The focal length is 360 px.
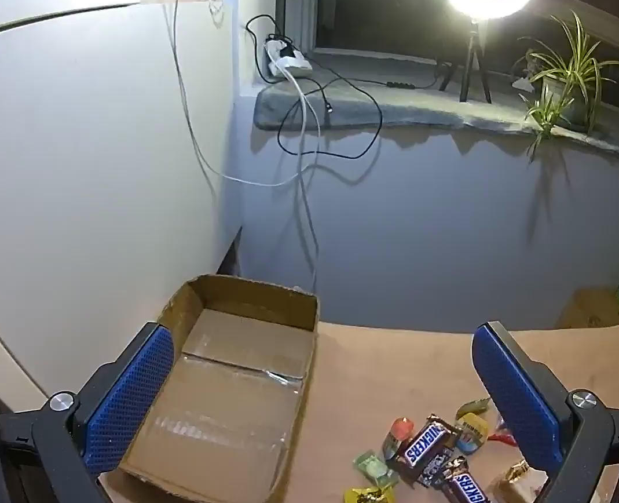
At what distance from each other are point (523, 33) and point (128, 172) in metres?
1.36

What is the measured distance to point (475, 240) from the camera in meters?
0.70

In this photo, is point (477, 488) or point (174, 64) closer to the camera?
point (477, 488)

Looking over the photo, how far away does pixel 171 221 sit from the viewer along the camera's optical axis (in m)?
0.58

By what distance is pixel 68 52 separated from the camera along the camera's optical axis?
0.848ft

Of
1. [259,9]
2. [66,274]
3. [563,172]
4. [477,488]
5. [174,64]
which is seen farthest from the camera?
[259,9]

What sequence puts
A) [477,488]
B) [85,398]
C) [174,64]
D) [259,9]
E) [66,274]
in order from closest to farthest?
[85,398] → [477,488] → [66,274] → [174,64] → [259,9]

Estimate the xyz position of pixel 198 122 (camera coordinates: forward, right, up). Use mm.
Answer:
(592, -203, 229)

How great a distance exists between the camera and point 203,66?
21.99 inches

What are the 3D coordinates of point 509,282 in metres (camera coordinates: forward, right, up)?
(0.753, 0.472, -0.082)

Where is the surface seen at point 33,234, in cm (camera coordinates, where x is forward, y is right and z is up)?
(27.9, -27.6, 1.0)

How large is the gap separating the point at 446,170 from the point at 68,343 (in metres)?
0.67

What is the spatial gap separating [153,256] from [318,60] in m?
0.77

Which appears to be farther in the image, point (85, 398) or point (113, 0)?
point (113, 0)

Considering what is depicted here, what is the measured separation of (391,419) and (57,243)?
398 mm

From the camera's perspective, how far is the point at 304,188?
0.70 m

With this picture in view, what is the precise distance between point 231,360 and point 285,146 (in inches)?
16.02

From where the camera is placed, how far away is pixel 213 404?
338mm

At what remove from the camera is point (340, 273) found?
31.55 inches

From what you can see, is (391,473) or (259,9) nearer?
(391,473)

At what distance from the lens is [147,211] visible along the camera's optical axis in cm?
50.7

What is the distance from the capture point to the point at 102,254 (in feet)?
1.33

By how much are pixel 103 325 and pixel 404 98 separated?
0.64m
